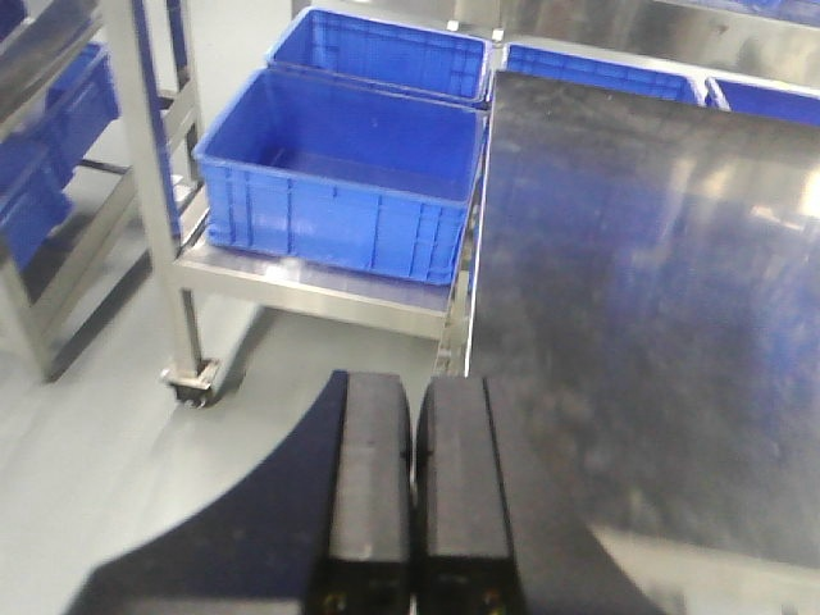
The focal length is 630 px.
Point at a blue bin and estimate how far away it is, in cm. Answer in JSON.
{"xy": [35, 205], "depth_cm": 125.1}
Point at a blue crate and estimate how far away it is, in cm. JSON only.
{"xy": [286, 140], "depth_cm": 125.1}
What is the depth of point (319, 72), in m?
1.188
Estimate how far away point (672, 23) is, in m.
0.649
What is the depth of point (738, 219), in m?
0.537
